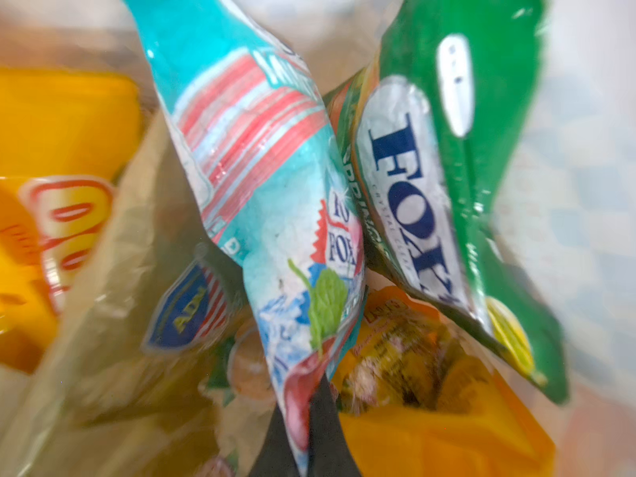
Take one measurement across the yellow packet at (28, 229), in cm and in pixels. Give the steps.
Real span ≈ 9.4 cm
Edges: (28, 70), (28, 371)
Span in pixels = 371 − 70 = 301 px
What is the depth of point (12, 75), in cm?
7.2
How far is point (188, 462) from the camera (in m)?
0.117
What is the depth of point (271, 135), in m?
0.068
